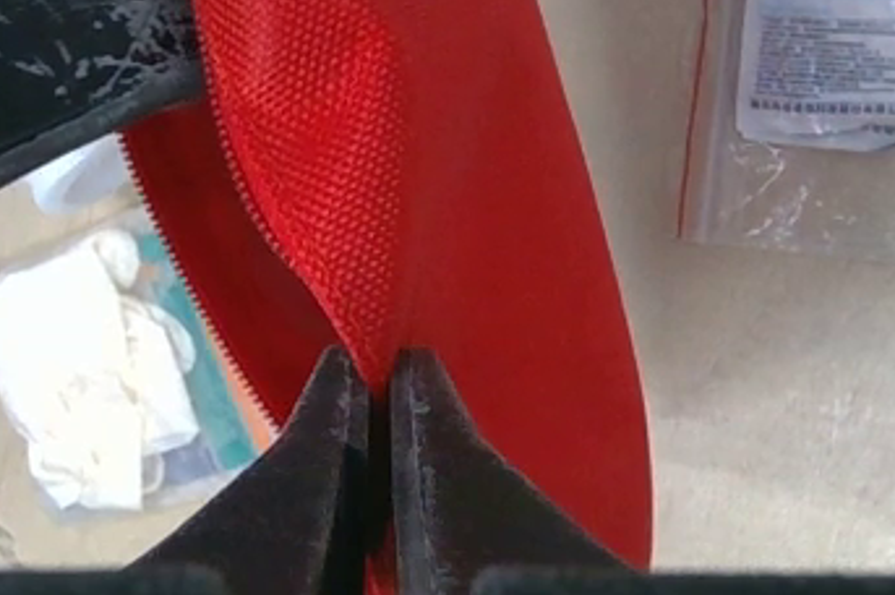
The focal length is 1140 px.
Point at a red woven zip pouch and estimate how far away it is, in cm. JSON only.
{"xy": [369, 197], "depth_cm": 13.1}
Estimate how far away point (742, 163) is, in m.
0.28
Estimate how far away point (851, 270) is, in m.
0.28
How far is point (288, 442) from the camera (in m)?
0.11
